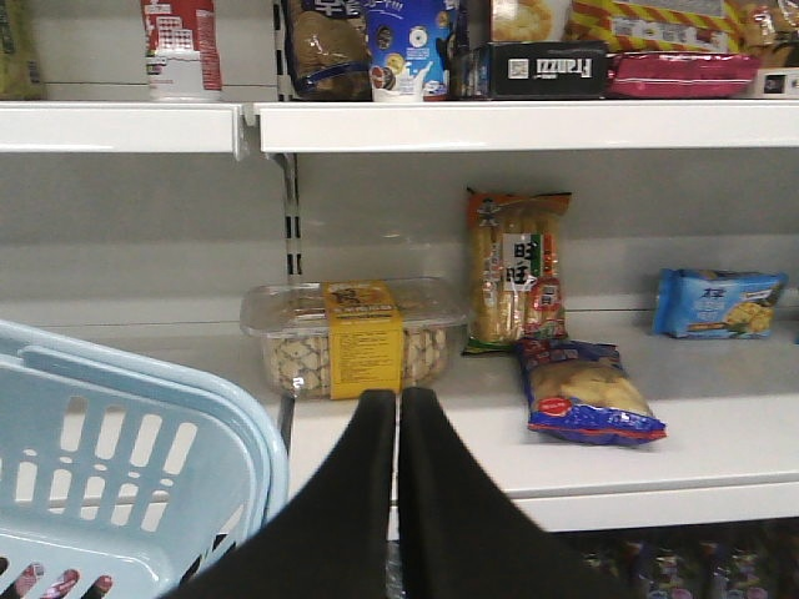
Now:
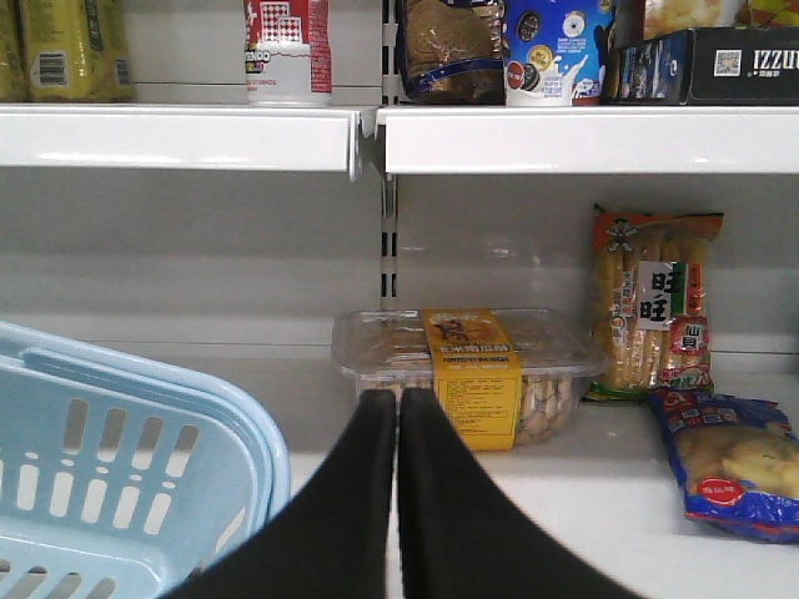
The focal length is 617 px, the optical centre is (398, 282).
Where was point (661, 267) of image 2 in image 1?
[521, 239]
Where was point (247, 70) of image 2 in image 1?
[148, 72]
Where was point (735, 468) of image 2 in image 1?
[570, 390]
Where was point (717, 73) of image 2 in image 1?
[511, 76]
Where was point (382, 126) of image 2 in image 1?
[257, 116]
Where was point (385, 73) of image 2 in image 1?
[279, 73]
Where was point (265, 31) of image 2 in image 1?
[161, 40]
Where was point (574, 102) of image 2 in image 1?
[425, 99]
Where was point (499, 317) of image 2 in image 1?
[389, 285]
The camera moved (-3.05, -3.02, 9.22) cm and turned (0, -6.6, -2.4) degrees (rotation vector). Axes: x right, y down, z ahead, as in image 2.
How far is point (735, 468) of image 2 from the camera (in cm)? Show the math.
Same point in image 1: (570, 390)
Lens distortion: small
With the camera's turn undone = (570, 390) rotated by (0, 6.6, 2.4) degrees = (645, 403)
Shift in x = 645 − 735 = -90 px
Pixels from centre = 645 − 398 = 247 px
Depth = (focal length × move right − pixels from centre × move ahead) ÷ shift = (617 × (-3.05) − 247 × 9.22) ÷ (-90) = (-1881.85 − 2277.34) ÷ (-90) = -4159.19 ÷ (-90) = 46.2 cm
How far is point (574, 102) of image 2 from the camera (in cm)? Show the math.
Same point in image 1: (425, 99)
Lens distortion: small
With the camera's turn undone = (425, 99) rotated by (0, 6.6, 2.4) degrees = (505, 100)
Shift in x = 505 − 574 = -69 px
Pixels from centre = 505 − 398 = 107 px
Depth = (focal length × move right − pixels from centre × move ahead) ÷ shift = (617 × (-3.05) − 107 × 9.22) ÷ (-69) = (-1881.85 − 986.54) ÷ (-69) = -2868.39 ÷ (-69) = 41.6 cm
